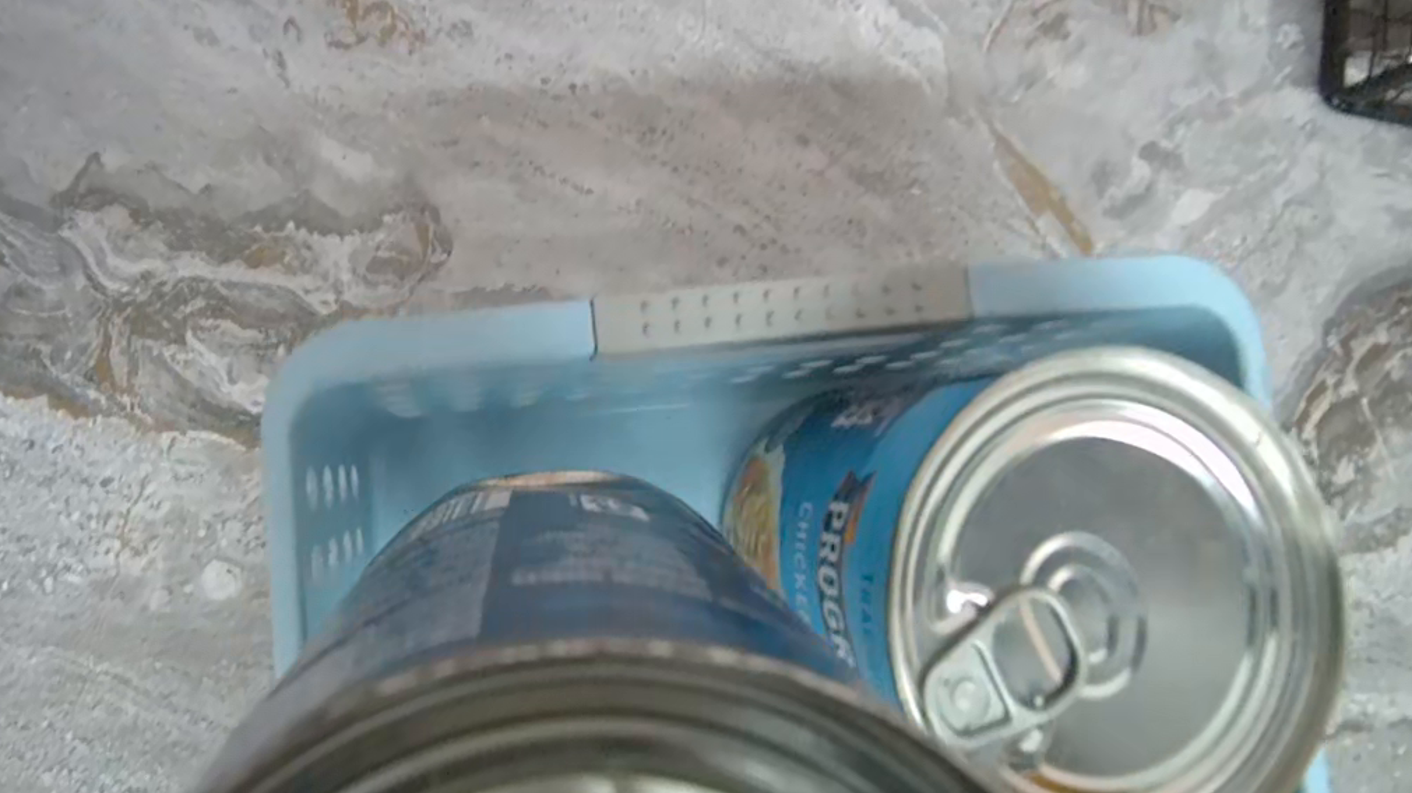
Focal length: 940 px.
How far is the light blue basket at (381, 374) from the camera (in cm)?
19.6
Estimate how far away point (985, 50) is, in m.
0.286
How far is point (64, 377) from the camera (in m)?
0.253
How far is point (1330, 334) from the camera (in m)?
0.291
